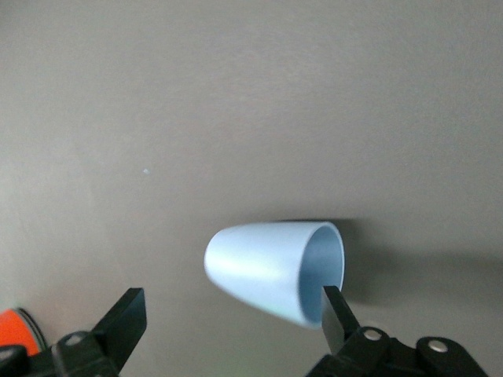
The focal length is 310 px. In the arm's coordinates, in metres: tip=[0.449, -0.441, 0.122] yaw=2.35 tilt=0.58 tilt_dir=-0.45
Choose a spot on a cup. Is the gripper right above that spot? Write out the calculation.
Cup: pixel (252, 263)
Where the gripper would land: (282, 262)
Offset right in the picture ≈ -0.026 m
Offset up in the picture ≈ -0.009 m
Picture right, in the arm's axes = (cos(yaw), sin(yaw)) = (cos(2.35), sin(2.35)) = (-0.703, 0.711)
Picture up, in the arm's axes = (-sin(yaw), cos(yaw)) = (-0.711, -0.703)
Move = offset right × picture right + offset up × picture up = -0.026 × (-0.703, 0.711) + (-0.009) × (-0.711, -0.703) = (0.025, -0.012) m
Target = tip + move = (0.449, -0.441) + (0.025, -0.012) = (0.474, -0.453) m
Distance to move = √(0.025² + (-0.012)²) = 0.028 m
Lined up (within 0.02 m)? 0.028 ≥ 0.02, so no
